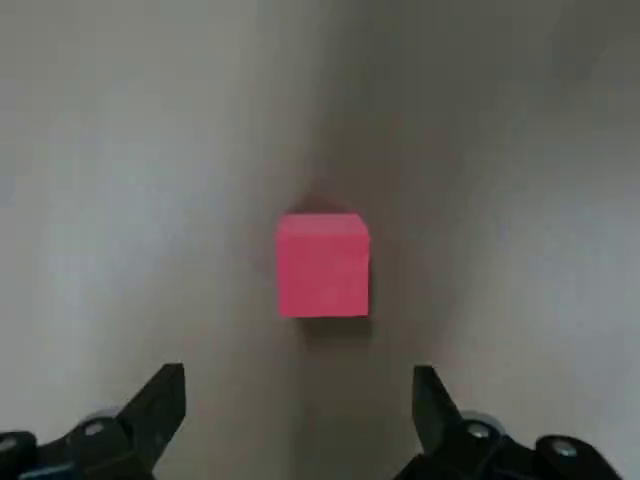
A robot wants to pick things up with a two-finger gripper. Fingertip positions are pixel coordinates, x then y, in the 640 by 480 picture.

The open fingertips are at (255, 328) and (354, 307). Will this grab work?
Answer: No

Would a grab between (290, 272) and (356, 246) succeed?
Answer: No

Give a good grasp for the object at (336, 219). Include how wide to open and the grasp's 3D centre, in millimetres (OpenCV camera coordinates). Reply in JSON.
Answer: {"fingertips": [[266, 261], [377, 260]], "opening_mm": 80, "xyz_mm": [0, 11, 280]}

